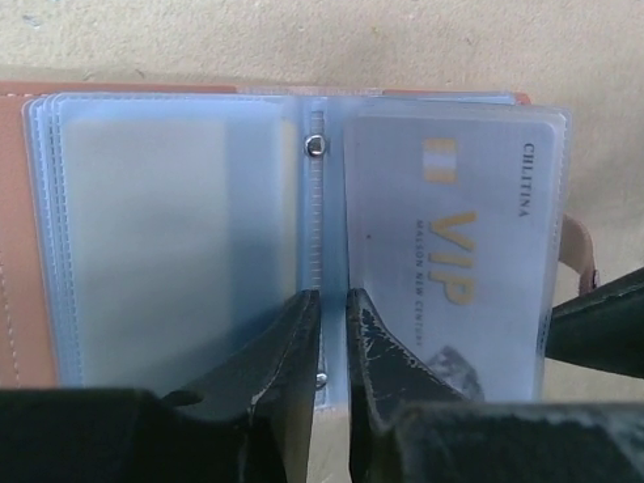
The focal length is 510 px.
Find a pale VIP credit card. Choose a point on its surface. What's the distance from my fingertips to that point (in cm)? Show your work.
Where the fingertips would meet: at (331, 301), depth ≈ 14.8 cm
Pale VIP credit card: at (453, 185), depth ≈ 12.8 cm
Forward = object depth - fingertip depth = 12.8 - 14.8 = -2.0 cm
Right of the fingertips ≈ 3.2 cm
Down from the fingertips ≈ -3.2 cm
Distance = √(forward² + right² + down²) = √((-2.0)² + 3.2² + (-3.2)²) = 4.9 cm
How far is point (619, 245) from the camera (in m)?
0.224
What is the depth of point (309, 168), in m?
0.139
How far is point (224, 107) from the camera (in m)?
0.125
